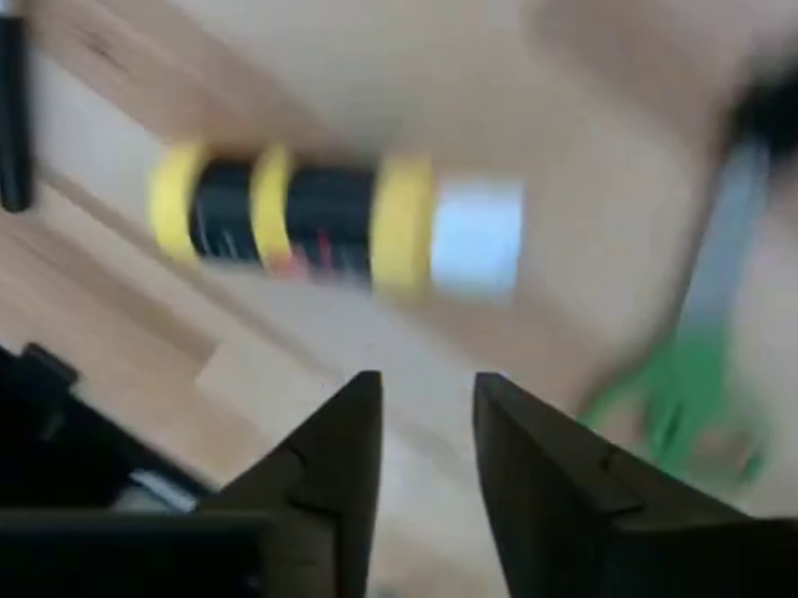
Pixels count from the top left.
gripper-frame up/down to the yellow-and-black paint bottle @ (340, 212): 2.6 cm up
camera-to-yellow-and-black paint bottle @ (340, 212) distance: 13.8 cm
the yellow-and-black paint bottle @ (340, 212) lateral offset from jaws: 1.9 cm to the left
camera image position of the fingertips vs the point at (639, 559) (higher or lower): higher
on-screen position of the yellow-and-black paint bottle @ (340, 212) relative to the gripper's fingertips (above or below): above
